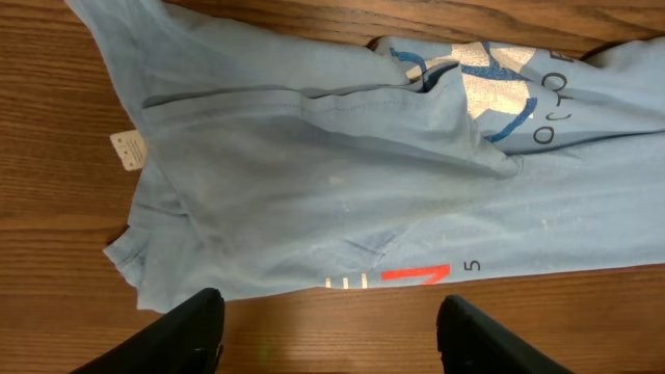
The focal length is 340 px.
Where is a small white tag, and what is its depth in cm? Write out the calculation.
Location: (129, 149)
Edge pixels: (123, 132), (140, 168)
Size in pixels = √((140 − 123)² + (168 − 132)²) = 40 px
Real size ≈ 2.6 cm
Depth = focal length × real size ÷ size in pixels = 340 × 2.6 ÷ 40 = 22.1 cm
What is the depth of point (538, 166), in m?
0.243
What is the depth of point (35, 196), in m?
0.233
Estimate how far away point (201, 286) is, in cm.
27.5
